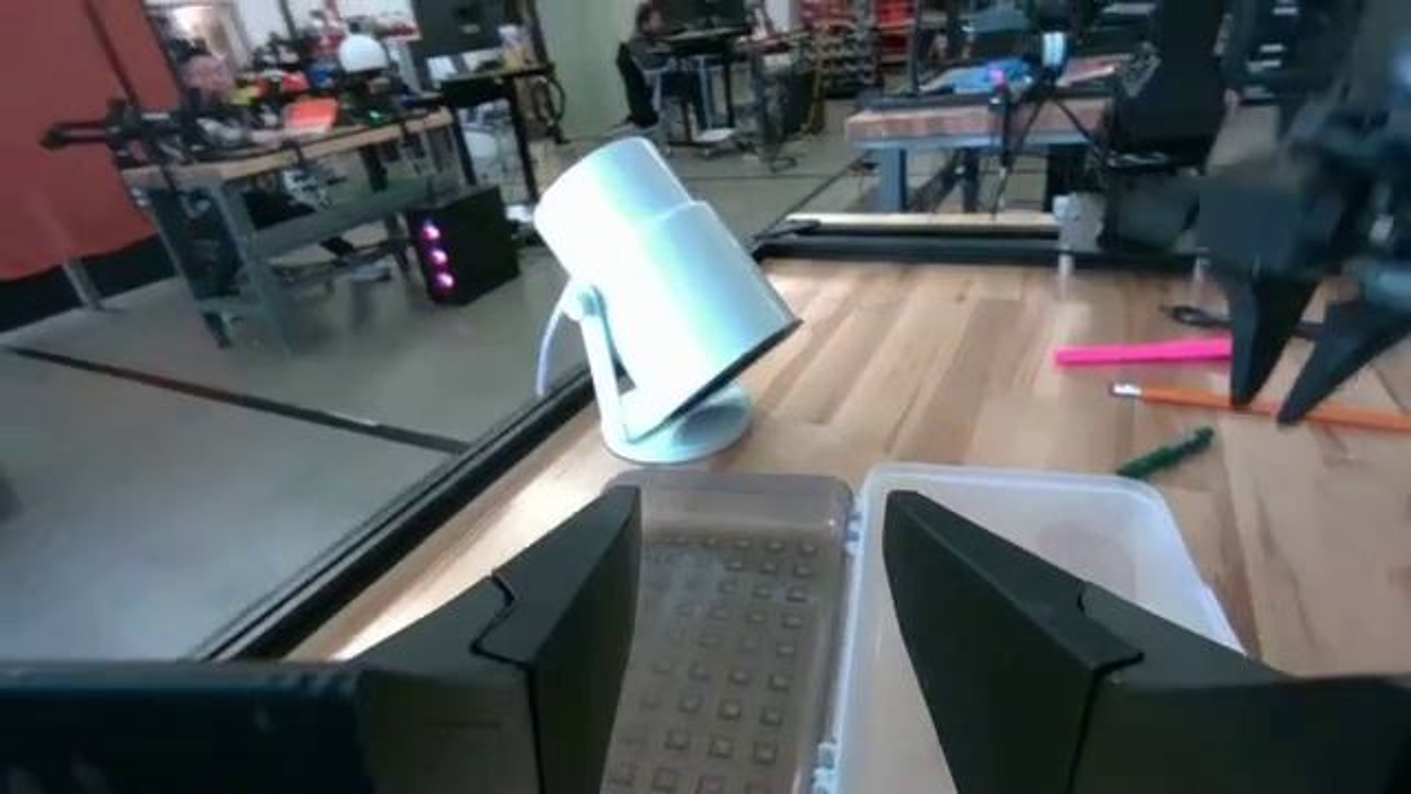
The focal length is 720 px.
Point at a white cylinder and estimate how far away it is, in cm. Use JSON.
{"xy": [640, 241], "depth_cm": 40.4}
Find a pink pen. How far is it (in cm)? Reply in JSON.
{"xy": [1173, 351], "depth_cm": 49.7}
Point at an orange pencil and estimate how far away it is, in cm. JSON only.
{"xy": [1359, 415], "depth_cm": 40.6}
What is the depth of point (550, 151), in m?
5.42
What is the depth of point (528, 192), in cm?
496.6
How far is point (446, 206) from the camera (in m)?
3.59
